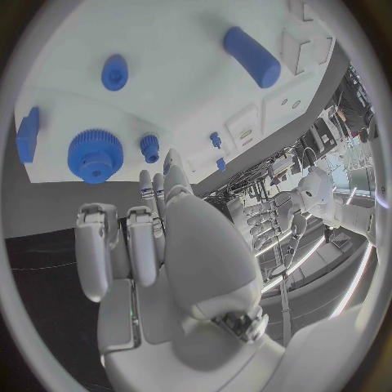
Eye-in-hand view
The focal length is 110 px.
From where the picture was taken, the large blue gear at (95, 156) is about 75 mm away.
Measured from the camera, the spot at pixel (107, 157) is 86 mm away.
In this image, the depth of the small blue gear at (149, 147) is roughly 110 mm.
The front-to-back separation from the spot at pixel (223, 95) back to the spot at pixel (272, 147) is 270 mm.
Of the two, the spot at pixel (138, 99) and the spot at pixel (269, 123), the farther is the spot at pixel (269, 123).
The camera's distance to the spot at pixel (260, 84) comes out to 39 mm.
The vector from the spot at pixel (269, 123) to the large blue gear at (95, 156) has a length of 283 mm.
